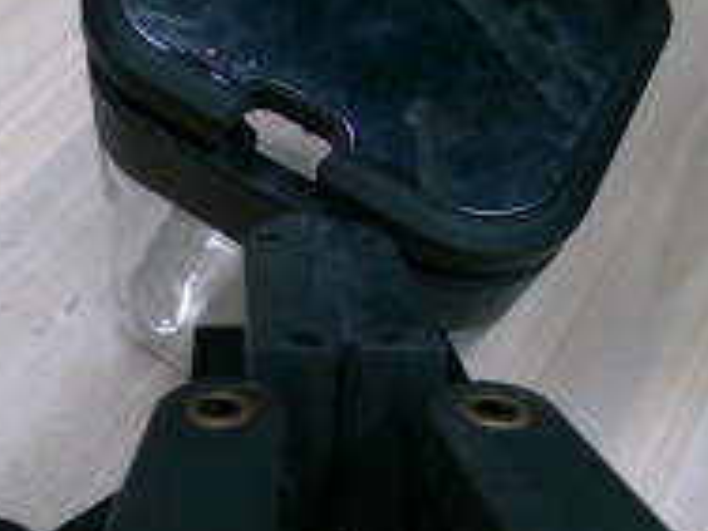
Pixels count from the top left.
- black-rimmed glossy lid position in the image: (378, 5)
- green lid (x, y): Not found
